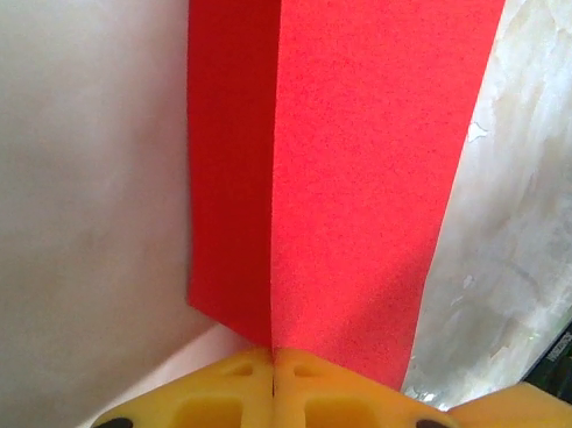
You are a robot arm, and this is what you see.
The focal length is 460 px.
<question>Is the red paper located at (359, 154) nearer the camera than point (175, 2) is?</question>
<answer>no</answer>
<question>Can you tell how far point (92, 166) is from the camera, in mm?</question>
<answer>roughly 73mm</answer>
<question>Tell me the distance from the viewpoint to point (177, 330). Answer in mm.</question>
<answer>roughly 97mm</answer>
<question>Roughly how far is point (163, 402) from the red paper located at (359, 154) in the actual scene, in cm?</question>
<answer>roughly 7.1cm</answer>
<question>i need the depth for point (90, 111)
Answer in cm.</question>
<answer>roughly 7.0cm</answer>
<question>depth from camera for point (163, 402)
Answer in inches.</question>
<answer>roughly 2.7in</answer>
